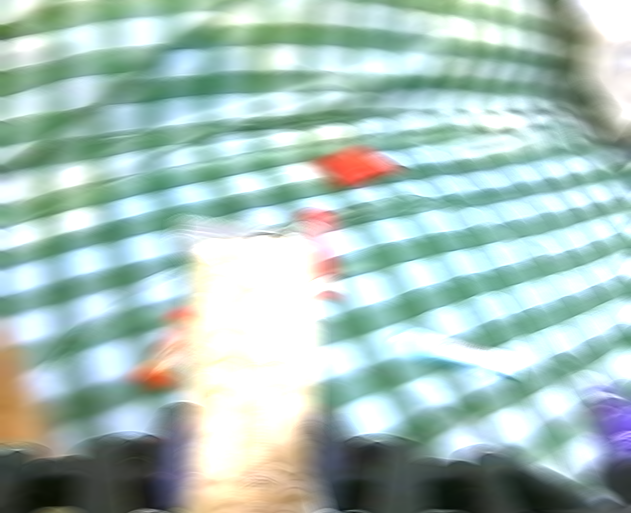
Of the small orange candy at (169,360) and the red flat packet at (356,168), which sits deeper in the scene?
the red flat packet
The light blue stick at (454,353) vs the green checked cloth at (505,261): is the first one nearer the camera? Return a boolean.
true
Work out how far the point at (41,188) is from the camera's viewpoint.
46.3 centimeters
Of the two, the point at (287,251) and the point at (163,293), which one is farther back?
the point at (163,293)
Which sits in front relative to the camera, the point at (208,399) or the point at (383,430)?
the point at (208,399)
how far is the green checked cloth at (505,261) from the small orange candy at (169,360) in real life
37.1 centimeters
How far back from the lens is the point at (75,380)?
36.1 centimeters
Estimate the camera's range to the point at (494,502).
7.4 centimeters
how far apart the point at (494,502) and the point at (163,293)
39.1 centimeters
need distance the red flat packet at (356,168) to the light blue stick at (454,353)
25.1 centimeters
